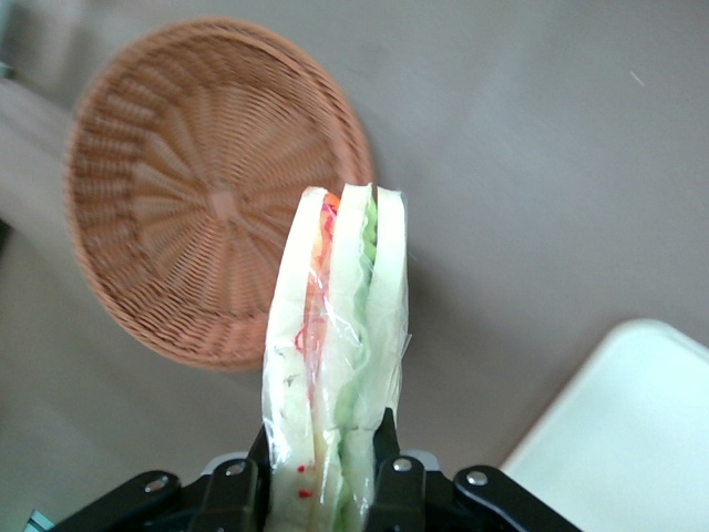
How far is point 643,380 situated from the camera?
1.158 feet

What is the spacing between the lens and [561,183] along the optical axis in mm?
351

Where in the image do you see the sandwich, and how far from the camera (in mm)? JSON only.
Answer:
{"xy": [338, 334], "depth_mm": 151}

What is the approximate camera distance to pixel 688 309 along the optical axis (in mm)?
342

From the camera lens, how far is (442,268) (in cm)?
38.2

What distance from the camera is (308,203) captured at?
0.191 meters

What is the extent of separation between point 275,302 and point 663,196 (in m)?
0.330

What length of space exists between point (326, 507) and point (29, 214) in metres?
0.516

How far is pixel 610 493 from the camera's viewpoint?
1.217 ft

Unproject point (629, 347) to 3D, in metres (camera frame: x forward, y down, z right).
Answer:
(0.352, 0.062, 0.224)

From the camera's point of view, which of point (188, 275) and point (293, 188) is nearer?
point (293, 188)

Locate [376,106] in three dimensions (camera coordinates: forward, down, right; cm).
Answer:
(37.5, -14.5, 1.6)

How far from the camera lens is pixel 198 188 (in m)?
0.409

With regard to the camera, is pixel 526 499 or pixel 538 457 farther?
pixel 538 457

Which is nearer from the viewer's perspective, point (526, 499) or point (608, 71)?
point (526, 499)

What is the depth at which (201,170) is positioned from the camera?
0.406m

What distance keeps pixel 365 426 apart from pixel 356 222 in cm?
8.0

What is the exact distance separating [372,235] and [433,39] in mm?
258
